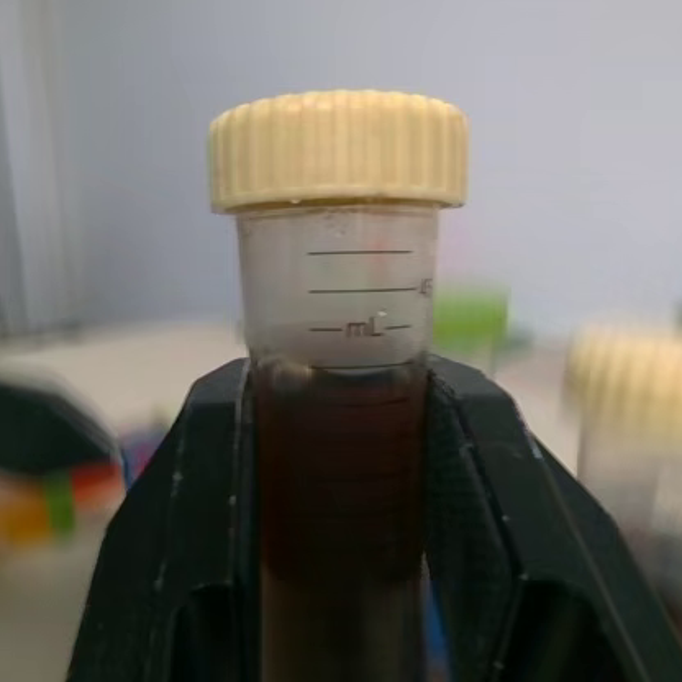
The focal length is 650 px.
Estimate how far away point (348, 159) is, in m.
0.069
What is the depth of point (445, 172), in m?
0.075
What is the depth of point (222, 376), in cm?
8.8
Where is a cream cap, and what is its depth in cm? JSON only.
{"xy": [335, 143], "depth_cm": 6.9}
